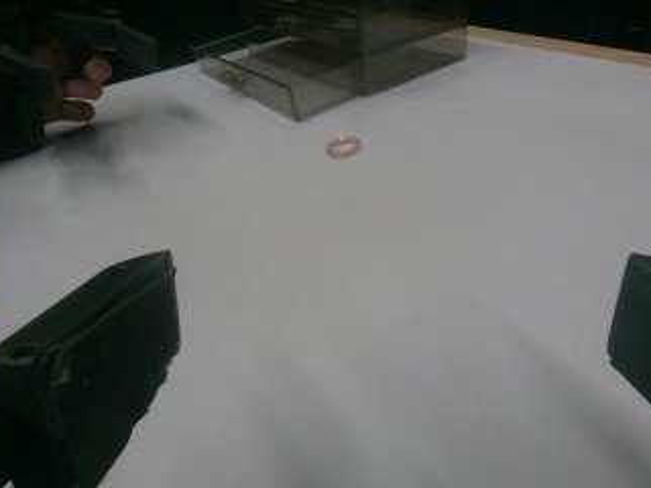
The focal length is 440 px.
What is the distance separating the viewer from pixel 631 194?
23.4cm

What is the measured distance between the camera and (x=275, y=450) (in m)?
0.15

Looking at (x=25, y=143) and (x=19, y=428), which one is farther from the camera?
(x=25, y=143)

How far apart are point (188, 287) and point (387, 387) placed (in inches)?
4.59

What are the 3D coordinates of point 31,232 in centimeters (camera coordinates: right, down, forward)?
(-18.9, -0.7, 29.2)

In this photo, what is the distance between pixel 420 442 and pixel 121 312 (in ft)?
0.38

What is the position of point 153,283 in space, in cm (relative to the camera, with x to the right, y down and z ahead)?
(-3.0, 0.7, 7.8)

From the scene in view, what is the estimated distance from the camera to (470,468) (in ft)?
0.45

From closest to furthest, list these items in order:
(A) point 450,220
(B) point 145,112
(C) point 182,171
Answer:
(A) point 450,220, (C) point 182,171, (B) point 145,112

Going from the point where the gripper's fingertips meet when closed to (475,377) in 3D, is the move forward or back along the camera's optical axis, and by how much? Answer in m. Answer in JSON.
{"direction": "forward", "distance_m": 0.051}

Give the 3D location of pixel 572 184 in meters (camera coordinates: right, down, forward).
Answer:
(0.144, -0.035, 0.249)

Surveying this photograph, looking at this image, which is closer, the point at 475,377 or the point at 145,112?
the point at 475,377

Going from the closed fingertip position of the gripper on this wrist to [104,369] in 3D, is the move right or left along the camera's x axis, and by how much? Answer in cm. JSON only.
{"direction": "left", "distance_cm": 4.7}

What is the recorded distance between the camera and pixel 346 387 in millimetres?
168

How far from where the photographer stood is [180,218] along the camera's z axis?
0.28m

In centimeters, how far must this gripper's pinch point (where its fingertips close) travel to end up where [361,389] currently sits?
7.3

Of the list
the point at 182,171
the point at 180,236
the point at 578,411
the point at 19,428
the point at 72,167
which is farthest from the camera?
the point at 72,167

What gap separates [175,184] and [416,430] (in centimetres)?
24.0

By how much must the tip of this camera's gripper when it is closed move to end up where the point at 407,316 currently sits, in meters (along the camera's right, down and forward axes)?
(0.022, 0.025, 0.079)

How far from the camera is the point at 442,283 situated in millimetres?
203

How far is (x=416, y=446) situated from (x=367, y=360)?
0.129 feet

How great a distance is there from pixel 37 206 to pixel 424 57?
34.8cm

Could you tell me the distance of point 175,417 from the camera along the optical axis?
17.0 cm

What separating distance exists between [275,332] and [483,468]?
0.10 metres

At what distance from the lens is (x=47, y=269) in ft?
0.85

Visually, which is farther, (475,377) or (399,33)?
(399,33)

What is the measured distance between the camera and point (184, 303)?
0.22 m
